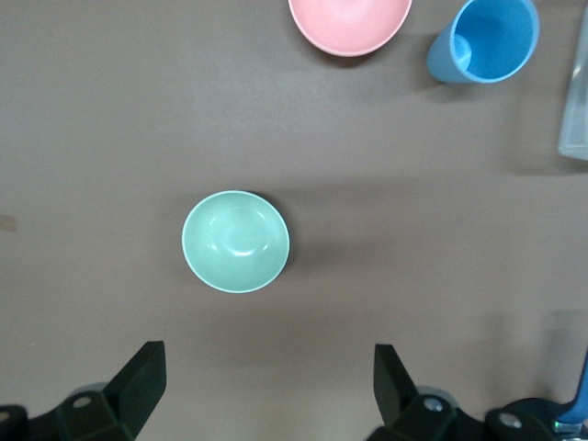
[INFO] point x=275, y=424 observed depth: 57.7 cm
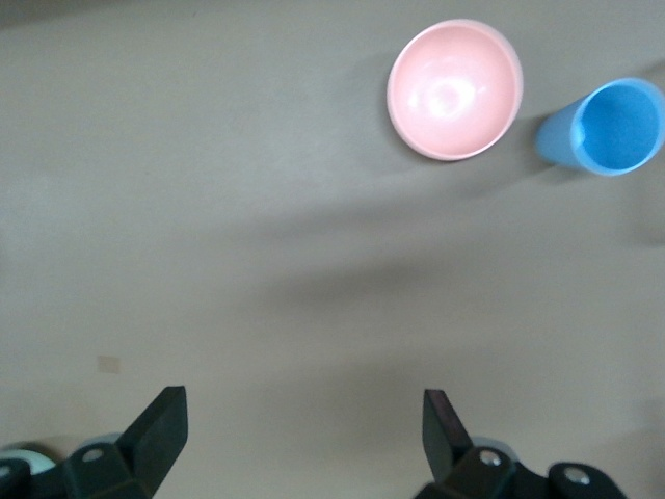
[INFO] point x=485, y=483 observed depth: 9.4 cm
